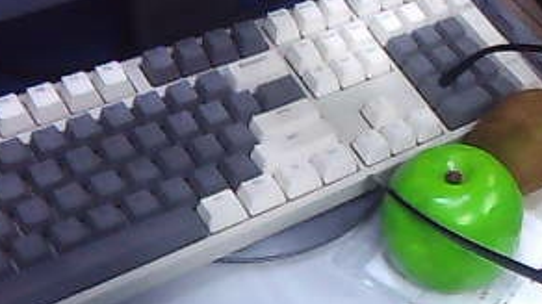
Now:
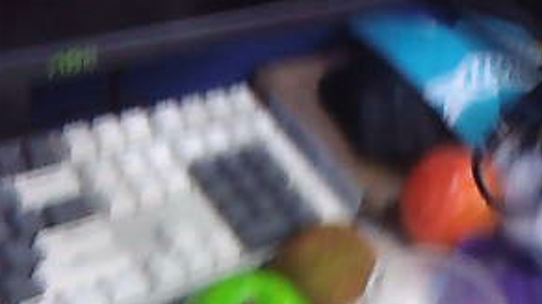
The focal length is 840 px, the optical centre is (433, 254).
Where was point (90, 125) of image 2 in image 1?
[291, 10]
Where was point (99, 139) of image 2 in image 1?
[301, 21]
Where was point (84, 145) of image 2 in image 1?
[288, 28]
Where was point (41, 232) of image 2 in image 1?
[255, 114]
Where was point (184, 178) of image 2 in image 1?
[383, 57]
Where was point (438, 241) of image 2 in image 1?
out of view
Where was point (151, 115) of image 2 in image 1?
out of view
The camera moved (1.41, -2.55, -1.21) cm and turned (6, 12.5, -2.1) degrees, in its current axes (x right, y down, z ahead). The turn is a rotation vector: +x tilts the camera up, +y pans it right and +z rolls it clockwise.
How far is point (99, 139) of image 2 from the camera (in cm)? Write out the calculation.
Match in image 1: (301, 21)
Lens distortion: small
With the camera's turn undone = (301, 21) rotated by (-6, -12.5, 2.1) degrees = (117, 95)
Shift in y = 95 - 139 = -44 px
Pixels from centre = 95 - 254 = -159 px
Depth = (focal length · move down - pixels from centre · move ahead) / shift = (840 · (-2.55) - (-159) · (-1.21)) / (-44) = (-2142 - 192.39) / (-44) = -2334.39 / (-44) = 53.1 cm
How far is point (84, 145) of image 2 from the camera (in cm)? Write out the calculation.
Match in image 1: (288, 28)
Lens distortion: small
With the camera's turn undone = (288, 28) rotated by (-6, -12.5, 2.1) degrees = (102, 101)
Shift in y = 101 - 145 = -44 px
Pixels from centre = 101 - 254 = -153 px
Depth = (focal length · move down - pixels from centre · move ahead) / shift = (840 · (-2.55) - (-153) · (-1.21)) / (-44) = (-2142 - 185.13) / (-44) = -2327.13 / (-44) = 52.9 cm
